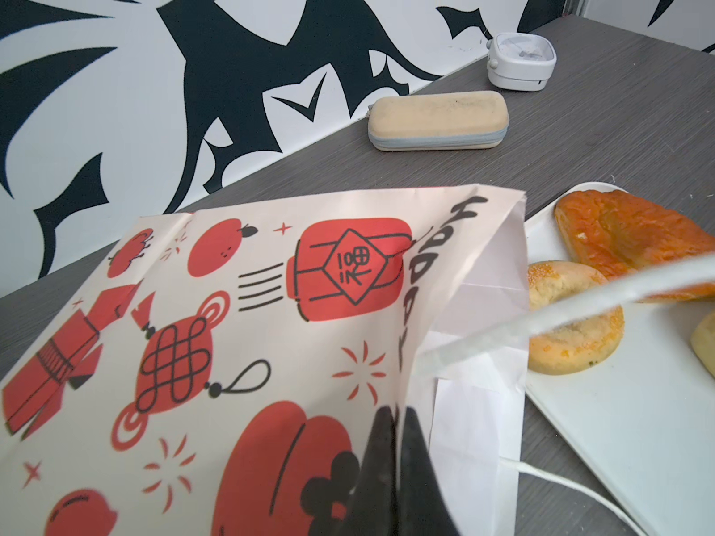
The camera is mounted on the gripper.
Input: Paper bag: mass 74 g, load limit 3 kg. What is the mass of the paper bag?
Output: The paper bag has a mass of 74 g.
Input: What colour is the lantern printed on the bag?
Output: The printed lantern is red.
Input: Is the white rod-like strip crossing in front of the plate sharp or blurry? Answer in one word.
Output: Blurry
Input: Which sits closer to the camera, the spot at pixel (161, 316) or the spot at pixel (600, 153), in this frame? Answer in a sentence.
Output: Measured from the camera, the closer of the spot at pixel (161, 316) and the spot at pixel (600, 153) is the spot at pixel (161, 316).
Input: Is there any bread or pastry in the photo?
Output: Yes, on the plate.
